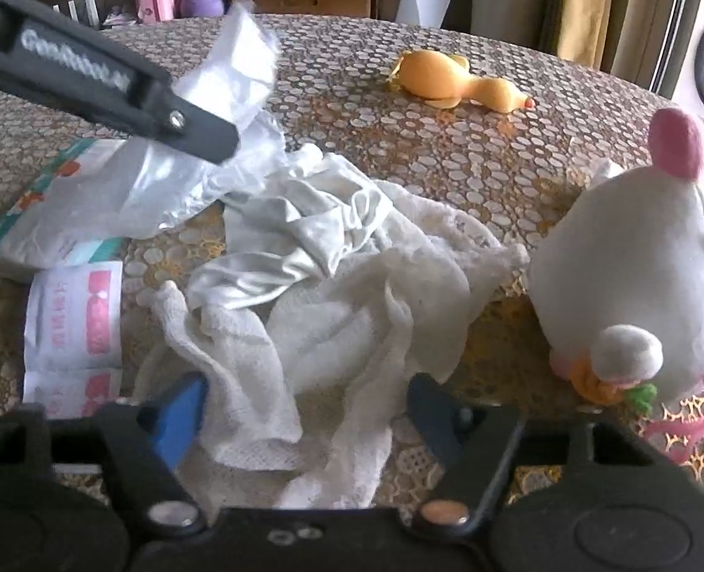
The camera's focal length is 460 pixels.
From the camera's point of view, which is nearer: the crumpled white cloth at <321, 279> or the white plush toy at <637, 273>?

the white plush toy

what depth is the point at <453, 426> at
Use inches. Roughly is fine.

around 4 in

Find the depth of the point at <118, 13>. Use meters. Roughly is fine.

around 1.38 m

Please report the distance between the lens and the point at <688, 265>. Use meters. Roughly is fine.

around 0.13 m

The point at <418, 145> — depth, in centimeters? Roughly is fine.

around 30 cm

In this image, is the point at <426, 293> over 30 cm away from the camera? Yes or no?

no

